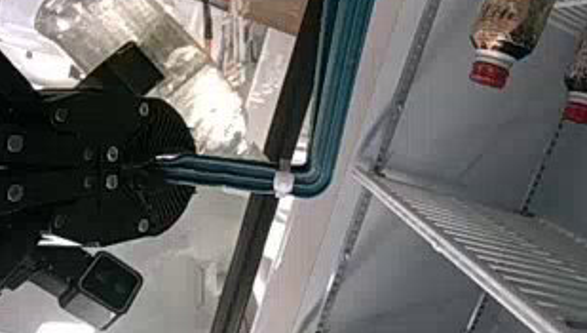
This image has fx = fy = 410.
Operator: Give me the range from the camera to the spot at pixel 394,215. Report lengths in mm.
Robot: about 596 millimetres
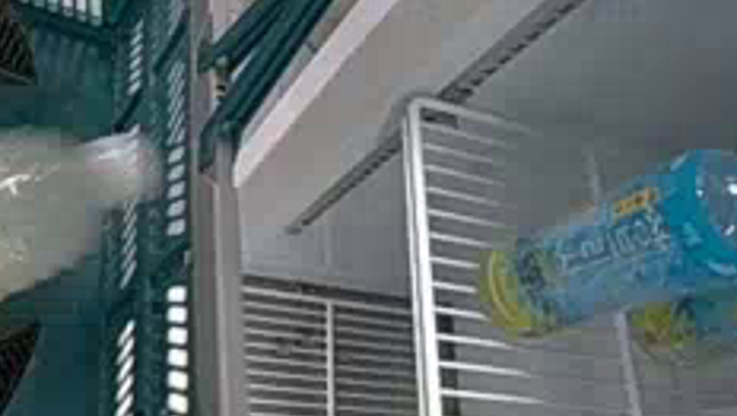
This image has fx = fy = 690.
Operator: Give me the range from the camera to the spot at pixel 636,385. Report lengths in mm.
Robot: about 515 millimetres
